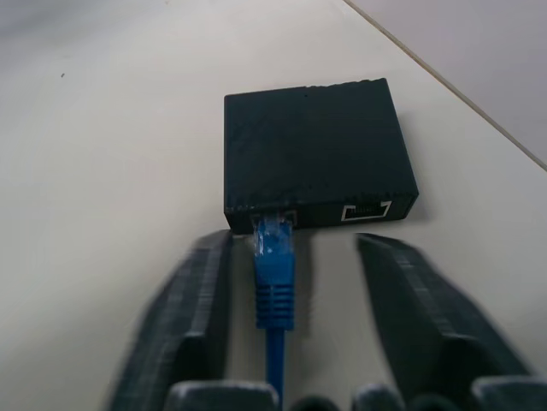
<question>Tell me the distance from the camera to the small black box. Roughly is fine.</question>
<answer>4 inches</answer>
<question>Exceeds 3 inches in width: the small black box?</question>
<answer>nope</answer>
